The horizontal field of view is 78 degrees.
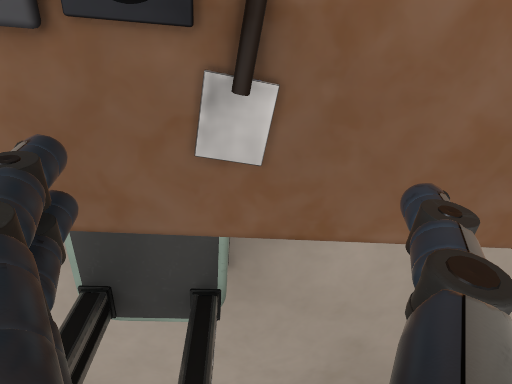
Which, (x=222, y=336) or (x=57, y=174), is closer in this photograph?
(x=57, y=174)

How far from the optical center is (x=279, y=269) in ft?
4.410

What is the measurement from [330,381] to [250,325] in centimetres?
65.7

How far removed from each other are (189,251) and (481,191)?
81.5 centimetres

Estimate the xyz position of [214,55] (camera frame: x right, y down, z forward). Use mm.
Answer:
(-26, -86, 198)

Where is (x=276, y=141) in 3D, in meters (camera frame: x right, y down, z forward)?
(0.015, -0.036, 0.227)

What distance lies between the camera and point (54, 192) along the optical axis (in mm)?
124

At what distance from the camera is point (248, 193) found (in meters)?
0.247

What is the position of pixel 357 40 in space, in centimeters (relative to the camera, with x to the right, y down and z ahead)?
(6.4, -9.5, 19.7)

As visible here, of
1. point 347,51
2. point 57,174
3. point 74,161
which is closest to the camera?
point 57,174

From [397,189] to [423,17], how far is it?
12.0 cm

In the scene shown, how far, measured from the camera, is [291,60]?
20.1 cm

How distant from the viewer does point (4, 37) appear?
189 millimetres

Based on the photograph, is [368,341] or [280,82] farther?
[368,341]

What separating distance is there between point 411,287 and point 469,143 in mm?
1395

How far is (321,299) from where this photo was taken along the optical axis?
4.731 ft

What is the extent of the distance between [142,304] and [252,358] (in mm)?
837

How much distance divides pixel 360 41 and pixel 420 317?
0.588ft

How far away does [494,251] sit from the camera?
1346mm

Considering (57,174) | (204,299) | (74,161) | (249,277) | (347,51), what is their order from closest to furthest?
(57,174)
(347,51)
(74,161)
(204,299)
(249,277)

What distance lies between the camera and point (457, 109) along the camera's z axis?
0.726ft

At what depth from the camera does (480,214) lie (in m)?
0.266

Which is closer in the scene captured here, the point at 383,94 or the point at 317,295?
the point at 383,94
